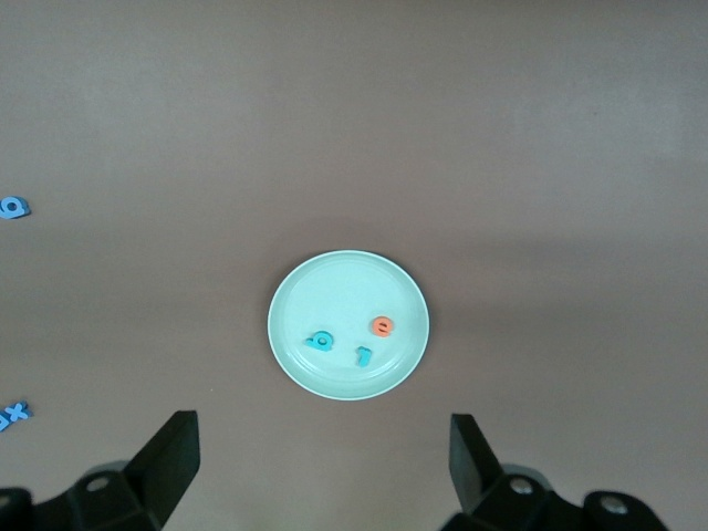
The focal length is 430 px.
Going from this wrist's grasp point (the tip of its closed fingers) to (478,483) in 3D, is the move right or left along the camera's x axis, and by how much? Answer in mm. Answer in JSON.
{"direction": "right", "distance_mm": 44}

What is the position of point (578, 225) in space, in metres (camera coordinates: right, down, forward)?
(0.269, -0.051, 0.518)

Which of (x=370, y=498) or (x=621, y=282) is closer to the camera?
(x=621, y=282)

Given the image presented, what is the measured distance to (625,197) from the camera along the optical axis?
510 mm

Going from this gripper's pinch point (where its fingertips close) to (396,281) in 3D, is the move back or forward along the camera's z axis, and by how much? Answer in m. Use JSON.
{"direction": "forward", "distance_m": 0.363}

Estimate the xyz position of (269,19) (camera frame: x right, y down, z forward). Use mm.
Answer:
(-95, -270, 462)

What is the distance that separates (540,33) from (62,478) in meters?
0.849

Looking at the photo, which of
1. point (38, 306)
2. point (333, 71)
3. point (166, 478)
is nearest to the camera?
point (166, 478)

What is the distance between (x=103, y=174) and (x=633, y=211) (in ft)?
2.086

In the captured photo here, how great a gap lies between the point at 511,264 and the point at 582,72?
231mm

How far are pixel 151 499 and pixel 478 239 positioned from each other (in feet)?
1.527

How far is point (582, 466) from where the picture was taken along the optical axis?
0.598 metres

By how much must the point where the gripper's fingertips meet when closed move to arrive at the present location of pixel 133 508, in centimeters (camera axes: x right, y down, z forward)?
(-4.2, -0.3, -6.4)

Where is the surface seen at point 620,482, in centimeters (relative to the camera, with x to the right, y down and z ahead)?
(37.5, 30.7, 60.3)

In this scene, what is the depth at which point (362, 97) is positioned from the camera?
48.2 centimetres

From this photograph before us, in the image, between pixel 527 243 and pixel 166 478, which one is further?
pixel 527 243

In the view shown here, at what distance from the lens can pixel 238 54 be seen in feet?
1.542

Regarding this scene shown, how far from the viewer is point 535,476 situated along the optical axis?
60.5 centimetres

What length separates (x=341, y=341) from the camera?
552mm

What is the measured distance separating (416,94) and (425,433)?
438 mm

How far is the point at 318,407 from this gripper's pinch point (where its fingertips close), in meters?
0.438

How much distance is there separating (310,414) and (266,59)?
446 millimetres

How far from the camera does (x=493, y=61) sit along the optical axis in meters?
0.473

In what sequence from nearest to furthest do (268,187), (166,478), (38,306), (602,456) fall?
(166,478)
(268,187)
(38,306)
(602,456)

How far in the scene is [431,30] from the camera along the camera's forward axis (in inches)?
18.31

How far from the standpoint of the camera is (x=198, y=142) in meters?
0.493

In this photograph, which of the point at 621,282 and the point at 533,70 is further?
the point at 621,282
